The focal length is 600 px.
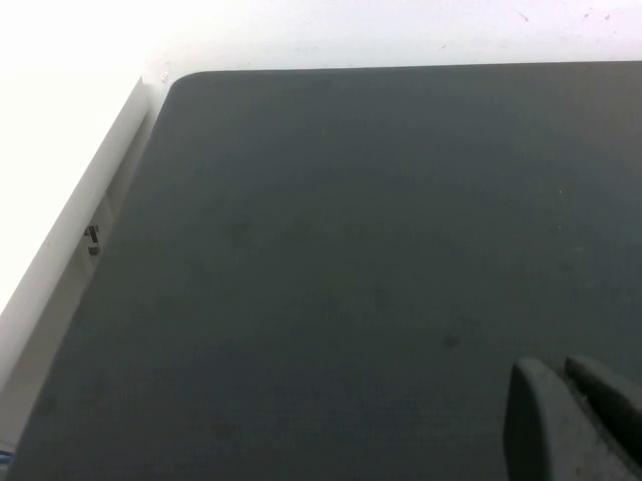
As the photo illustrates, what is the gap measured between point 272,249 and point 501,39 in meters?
0.351

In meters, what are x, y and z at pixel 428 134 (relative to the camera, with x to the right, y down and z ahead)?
(0.088, -0.090, 0.479)

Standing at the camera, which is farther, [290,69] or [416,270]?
[290,69]

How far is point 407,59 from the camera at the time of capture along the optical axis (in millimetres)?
597

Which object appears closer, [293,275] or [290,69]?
[293,275]

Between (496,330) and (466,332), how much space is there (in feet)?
0.050

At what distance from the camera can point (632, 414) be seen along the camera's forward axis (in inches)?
3.48

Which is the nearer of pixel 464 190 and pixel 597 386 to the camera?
pixel 597 386

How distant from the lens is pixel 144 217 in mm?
412

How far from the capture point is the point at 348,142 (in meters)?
0.475

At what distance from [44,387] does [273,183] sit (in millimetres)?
203

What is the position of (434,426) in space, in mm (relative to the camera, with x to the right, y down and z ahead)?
(54, 82, 282)

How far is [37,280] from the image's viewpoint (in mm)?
385

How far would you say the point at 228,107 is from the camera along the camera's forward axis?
0.529 meters

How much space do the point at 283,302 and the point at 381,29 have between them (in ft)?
1.131

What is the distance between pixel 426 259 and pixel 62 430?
8.59 inches

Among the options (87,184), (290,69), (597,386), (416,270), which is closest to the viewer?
(597,386)

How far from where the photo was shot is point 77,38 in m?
0.591

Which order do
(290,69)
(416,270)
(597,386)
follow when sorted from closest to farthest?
(597,386)
(416,270)
(290,69)

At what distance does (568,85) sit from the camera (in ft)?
1.741

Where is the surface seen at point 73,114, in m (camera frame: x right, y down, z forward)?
(-0.211, -0.116, 0.530)

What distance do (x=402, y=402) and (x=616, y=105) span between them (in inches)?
13.68

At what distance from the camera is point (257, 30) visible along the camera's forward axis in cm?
58.2
